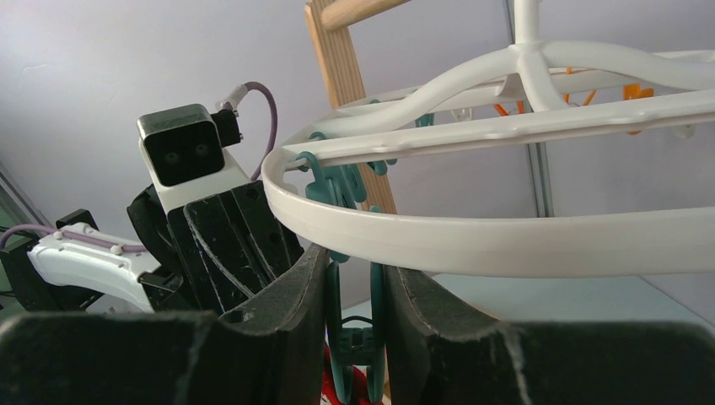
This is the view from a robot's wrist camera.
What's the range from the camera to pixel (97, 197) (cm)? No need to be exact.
Depth: 72 centimeters.

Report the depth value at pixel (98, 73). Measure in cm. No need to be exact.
I'd estimate 64 centimeters.

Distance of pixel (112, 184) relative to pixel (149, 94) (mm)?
Estimated: 202 millimeters.

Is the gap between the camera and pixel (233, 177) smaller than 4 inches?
No.

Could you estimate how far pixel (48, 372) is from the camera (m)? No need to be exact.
Looks like 0.03 meters.

